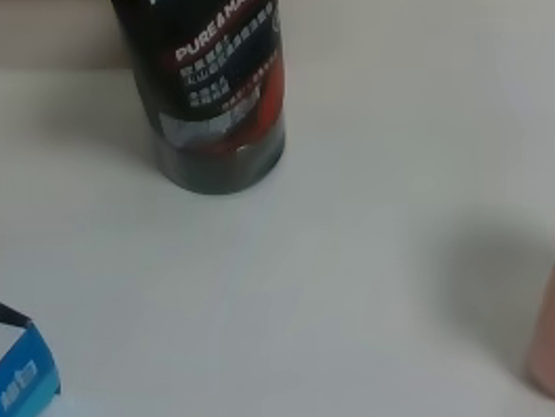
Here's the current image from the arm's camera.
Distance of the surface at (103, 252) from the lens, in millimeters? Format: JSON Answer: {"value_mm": 440}
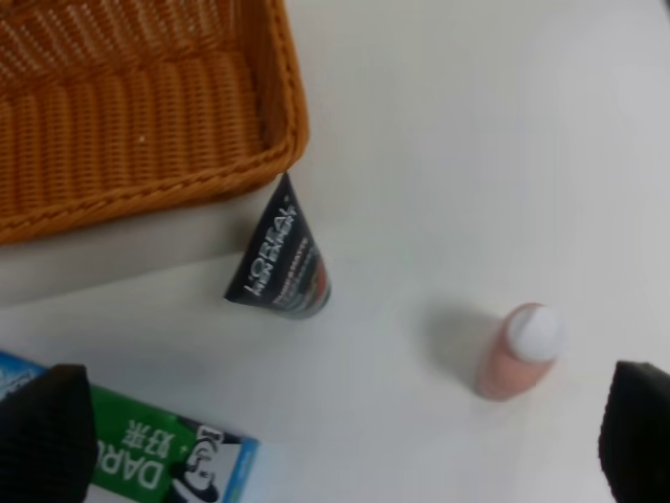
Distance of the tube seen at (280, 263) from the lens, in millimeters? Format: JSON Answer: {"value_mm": 358}
